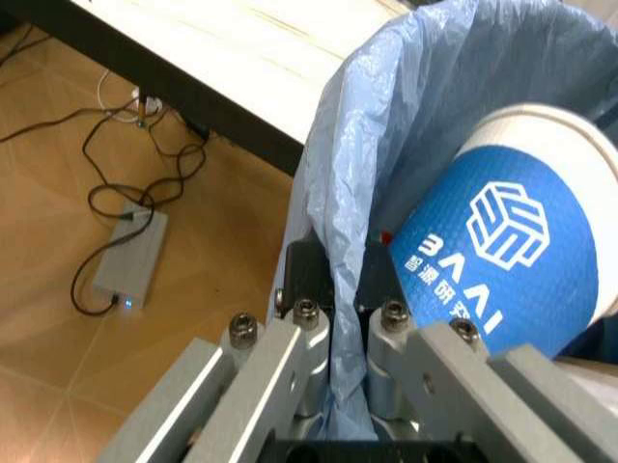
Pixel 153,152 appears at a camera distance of 1195 mm.
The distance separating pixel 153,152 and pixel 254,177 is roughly 403 mm.
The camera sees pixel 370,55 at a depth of 119 mm.
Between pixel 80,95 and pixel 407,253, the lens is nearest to pixel 407,253.
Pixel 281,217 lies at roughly 1314 mm from the camera.
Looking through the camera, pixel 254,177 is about 1366 mm away.
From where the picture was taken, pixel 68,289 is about 851 mm away.
